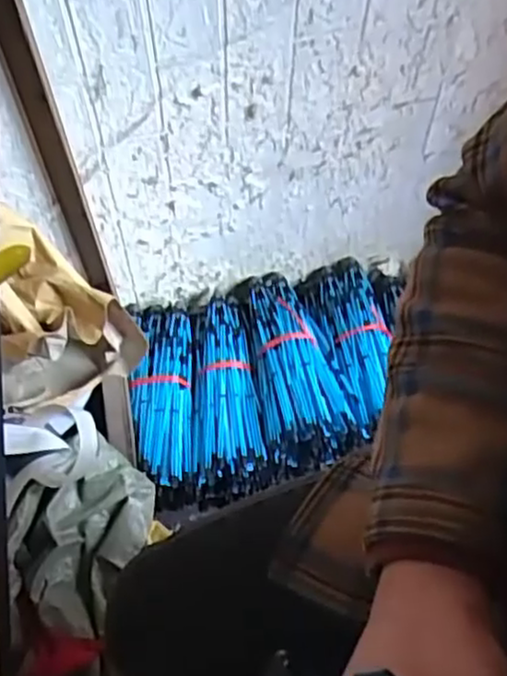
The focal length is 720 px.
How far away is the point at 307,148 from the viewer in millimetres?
959

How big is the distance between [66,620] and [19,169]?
0.555 meters

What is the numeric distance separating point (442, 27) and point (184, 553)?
64.3cm

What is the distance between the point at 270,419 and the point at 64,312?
327mm

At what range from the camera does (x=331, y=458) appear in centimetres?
101.1

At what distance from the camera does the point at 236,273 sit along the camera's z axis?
115.5 cm

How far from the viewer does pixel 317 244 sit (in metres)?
1.132

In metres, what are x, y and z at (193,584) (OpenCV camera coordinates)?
(-0.043, 0.176, 0.502)

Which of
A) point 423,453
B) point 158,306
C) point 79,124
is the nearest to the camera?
point 423,453

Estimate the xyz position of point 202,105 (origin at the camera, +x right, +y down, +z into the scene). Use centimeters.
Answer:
(-6.0, -27.0, 86.9)

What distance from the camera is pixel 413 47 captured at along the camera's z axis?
847 mm

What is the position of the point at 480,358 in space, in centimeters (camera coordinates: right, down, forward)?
(9.8, 0.9, 31.5)

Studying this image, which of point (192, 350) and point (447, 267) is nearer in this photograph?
point (447, 267)

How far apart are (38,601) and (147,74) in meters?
0.629

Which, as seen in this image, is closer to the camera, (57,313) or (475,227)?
(475,227)

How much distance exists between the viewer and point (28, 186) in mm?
915

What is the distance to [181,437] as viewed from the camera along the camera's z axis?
1.007 meters

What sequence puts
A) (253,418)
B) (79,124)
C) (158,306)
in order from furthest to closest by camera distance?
(158,306) > (253,418) > (79,124)

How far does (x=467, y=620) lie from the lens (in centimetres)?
25.3

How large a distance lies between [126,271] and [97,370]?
196mm

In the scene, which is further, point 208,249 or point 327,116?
point 208,249

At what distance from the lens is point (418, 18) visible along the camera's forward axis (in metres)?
0.814

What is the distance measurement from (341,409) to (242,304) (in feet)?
0.847
